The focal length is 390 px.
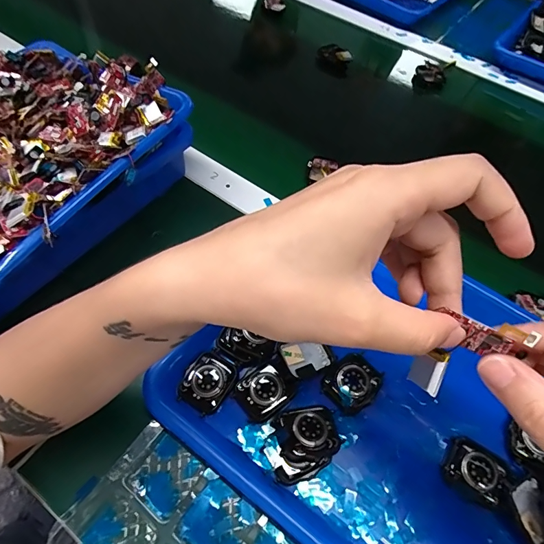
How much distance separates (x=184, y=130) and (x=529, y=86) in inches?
21.10

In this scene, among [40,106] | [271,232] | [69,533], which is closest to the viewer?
[271,232]

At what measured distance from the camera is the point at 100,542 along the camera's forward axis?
0.883 feet

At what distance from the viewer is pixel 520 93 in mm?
590

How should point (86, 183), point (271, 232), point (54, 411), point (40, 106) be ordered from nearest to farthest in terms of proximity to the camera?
1. point (271, 232)
2. point (54, 411)
3. point (86, 183)
4. point (40, 106)

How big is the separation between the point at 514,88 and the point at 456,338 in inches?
23.85

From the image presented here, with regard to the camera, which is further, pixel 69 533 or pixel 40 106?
pixel 40 106

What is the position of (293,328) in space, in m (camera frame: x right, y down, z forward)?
(0.008, 0.021, 0.141)

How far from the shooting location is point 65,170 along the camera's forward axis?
35.3 cm

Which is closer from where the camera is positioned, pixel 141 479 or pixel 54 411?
pixel 54 411

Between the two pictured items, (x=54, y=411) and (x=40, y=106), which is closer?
(x=54, y=411)

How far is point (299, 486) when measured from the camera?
27.6cm

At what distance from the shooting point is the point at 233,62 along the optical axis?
1.508 m

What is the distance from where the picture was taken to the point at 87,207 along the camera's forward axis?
0.321 m

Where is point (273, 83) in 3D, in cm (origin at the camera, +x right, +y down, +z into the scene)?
(0.5, -83.4, 171.4)

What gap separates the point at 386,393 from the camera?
31.0cm

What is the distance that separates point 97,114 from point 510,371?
374mm

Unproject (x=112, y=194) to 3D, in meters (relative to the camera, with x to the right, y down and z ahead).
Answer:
(-0.140, -0.069, 0.341)

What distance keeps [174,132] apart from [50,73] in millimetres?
162

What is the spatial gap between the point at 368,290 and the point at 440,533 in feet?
0.755

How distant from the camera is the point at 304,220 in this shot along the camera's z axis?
136 mm

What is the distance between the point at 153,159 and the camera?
0.367 m

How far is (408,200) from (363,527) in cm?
23.9
